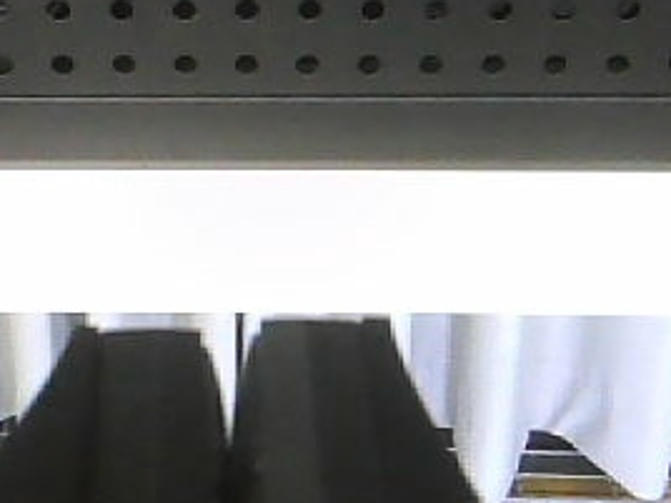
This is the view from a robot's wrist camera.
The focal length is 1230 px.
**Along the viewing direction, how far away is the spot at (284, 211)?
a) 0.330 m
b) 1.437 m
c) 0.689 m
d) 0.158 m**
a

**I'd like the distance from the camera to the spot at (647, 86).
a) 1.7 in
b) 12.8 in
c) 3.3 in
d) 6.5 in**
b

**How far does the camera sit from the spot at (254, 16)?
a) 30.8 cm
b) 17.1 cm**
a

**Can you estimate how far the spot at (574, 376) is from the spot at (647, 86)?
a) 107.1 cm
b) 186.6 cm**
a

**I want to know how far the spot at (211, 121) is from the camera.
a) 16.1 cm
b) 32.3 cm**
b

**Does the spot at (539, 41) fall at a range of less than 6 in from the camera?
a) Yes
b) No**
b

